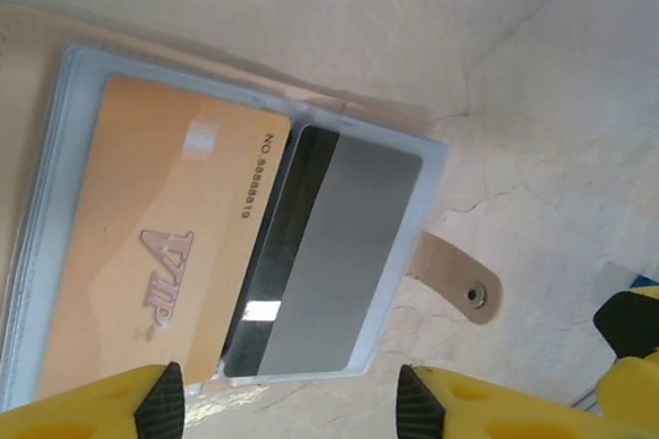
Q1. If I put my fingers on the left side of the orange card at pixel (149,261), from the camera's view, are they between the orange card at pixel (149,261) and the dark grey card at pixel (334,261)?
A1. no

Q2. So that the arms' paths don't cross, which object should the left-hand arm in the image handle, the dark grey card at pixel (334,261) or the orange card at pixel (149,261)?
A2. the orange card

